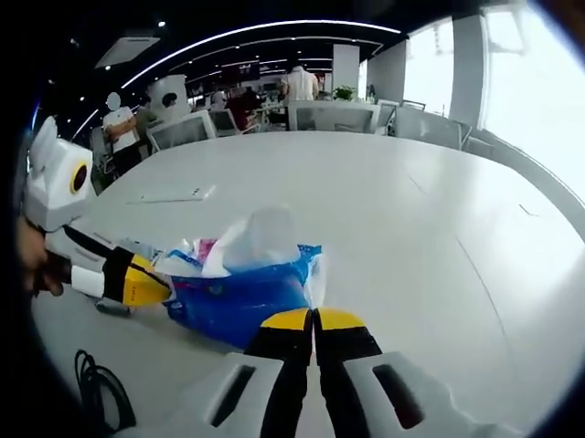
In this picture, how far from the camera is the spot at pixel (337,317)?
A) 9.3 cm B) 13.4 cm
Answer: A
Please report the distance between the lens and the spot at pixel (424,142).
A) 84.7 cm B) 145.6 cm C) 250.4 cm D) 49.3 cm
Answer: A
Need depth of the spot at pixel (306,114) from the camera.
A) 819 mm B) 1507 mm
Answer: A
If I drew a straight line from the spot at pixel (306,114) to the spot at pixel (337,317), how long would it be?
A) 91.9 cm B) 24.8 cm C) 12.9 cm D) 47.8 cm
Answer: A
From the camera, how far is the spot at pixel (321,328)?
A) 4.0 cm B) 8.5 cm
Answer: B
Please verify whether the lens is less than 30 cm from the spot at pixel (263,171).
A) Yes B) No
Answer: B
